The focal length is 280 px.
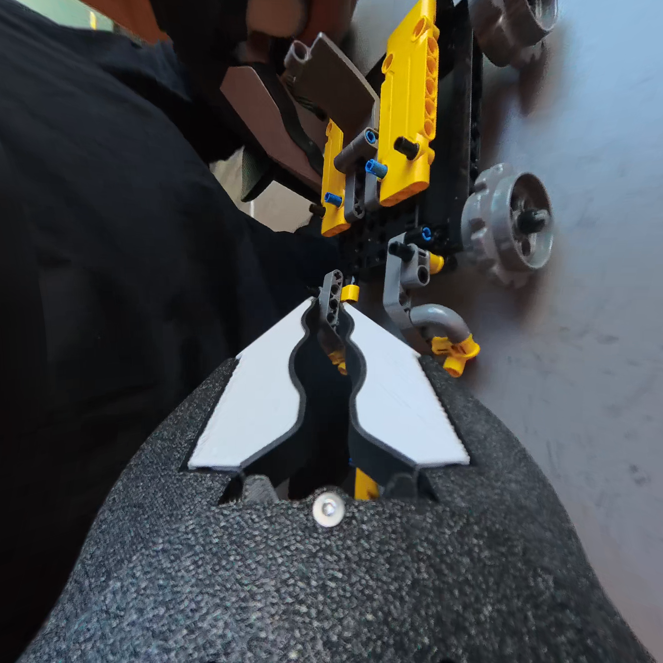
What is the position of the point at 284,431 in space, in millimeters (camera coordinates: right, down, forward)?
(-12, 25, 70)

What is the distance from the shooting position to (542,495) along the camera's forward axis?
0.190ft

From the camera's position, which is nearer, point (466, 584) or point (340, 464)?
point (466, 584)

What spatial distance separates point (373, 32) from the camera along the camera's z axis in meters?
0.183

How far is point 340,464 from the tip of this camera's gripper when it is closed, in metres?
0.190

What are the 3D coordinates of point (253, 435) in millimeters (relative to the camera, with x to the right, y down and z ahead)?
(-19, 26, 69)

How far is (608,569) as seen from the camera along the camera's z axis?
3.30 inches

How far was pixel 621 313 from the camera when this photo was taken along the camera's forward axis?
86mm

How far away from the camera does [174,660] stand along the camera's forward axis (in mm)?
36

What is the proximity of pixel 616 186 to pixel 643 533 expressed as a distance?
10.4 cm

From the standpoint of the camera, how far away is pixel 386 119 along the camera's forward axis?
0.387 ft

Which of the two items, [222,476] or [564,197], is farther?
[564,197]

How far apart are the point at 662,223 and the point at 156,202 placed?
274 millimetres

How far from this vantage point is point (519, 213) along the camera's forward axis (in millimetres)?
91

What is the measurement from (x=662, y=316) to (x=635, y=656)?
0.082 m

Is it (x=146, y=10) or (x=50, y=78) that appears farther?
(x=146, y=10)

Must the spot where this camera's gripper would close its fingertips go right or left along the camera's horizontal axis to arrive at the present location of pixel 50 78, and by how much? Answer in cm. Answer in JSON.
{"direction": "left", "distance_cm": 20.5}

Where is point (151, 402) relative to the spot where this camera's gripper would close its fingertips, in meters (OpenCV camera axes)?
(-0.123, 0.063, 0.038)

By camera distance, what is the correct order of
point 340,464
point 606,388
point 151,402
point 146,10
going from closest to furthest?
point 606,388 < point 151,402 < point 340,464 < point 146,10

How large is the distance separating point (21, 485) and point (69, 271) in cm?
12.1

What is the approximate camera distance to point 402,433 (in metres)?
0.070

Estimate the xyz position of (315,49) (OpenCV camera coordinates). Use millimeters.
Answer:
(-6, -111, 109)

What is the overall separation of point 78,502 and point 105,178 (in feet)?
0.699

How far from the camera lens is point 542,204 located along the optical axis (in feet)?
0.314

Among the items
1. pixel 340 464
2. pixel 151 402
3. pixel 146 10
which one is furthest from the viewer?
pixel 146 10

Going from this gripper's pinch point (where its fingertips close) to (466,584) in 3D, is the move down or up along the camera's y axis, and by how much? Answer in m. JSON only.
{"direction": "down", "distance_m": 0.053}
